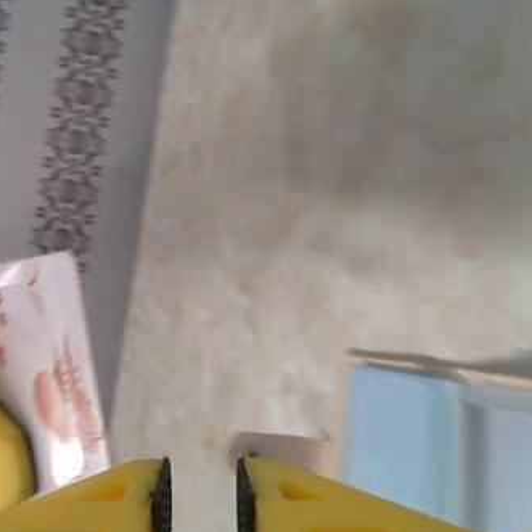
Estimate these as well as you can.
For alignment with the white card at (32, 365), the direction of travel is left.
